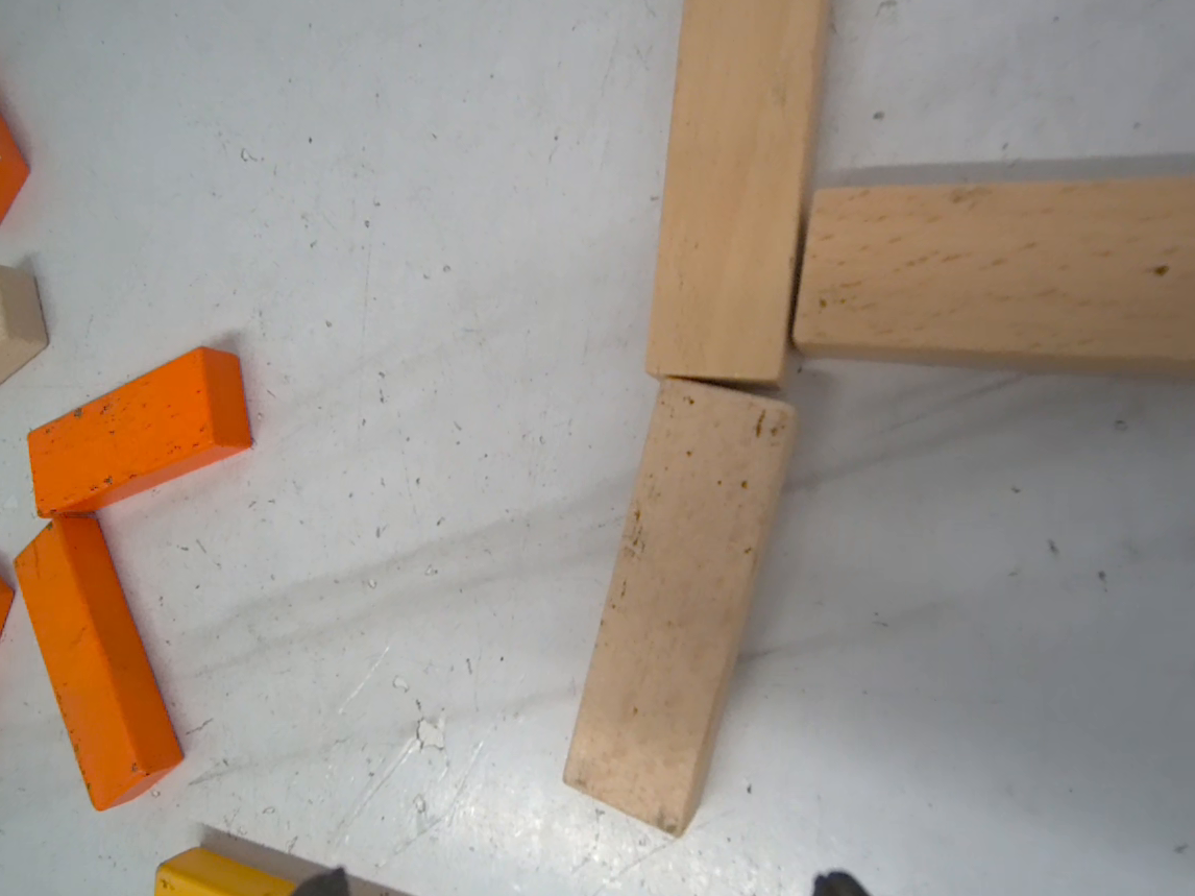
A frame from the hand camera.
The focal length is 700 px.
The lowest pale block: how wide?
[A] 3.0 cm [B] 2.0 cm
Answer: [A]
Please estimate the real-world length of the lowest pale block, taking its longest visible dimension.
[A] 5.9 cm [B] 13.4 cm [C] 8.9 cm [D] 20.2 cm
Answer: [C]
